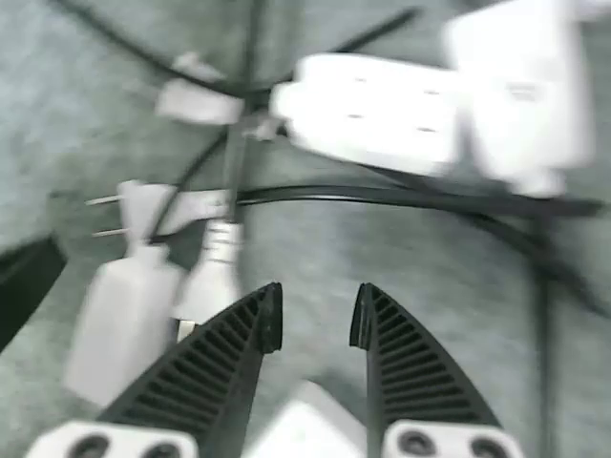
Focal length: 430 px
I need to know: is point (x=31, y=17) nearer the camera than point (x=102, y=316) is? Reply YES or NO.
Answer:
NO
